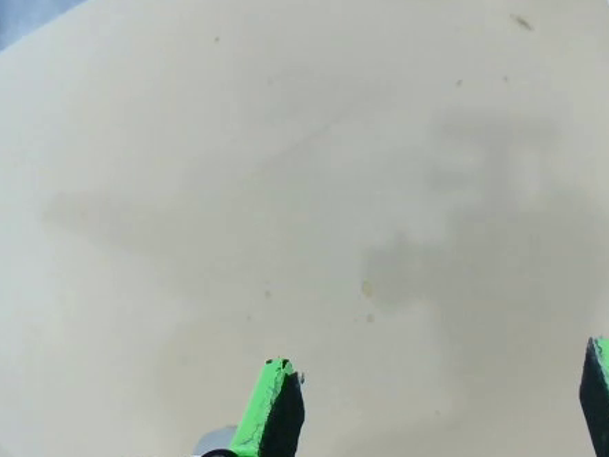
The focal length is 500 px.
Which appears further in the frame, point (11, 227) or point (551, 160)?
point (11, 227)

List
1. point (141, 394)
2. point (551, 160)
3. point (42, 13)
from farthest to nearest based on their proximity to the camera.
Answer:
point (42, 13) > point (141, 394) > point (551, 160)

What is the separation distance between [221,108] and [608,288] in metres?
0.334

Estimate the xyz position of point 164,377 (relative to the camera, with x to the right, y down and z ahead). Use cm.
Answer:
(-12.4, 12.9, 41.5)

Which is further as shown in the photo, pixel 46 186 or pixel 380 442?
pixel 46 186

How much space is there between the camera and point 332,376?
0.374 meters

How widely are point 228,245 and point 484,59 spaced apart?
246mm

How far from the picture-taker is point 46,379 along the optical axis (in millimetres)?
457

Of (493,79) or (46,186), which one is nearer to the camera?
(493,79)

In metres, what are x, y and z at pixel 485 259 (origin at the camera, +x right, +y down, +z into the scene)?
(0.130, 0.022, 0.344)

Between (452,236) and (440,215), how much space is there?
1.7cm

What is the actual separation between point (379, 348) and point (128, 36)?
360 millimetres

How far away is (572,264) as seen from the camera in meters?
0.326

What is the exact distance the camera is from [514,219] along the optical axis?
0.339 m

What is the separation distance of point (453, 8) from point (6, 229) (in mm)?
481

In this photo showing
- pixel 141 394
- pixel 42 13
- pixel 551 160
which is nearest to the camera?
pixel 551 160

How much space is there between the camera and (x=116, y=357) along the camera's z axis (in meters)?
0.429

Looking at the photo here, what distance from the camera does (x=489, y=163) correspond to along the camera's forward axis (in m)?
0.344

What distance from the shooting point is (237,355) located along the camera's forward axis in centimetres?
39.6

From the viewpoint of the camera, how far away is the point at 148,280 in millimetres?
420

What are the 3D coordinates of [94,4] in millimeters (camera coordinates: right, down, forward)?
(-217, -228, 450)

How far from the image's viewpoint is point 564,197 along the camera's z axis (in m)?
0.329

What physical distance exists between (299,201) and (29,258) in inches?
11.55
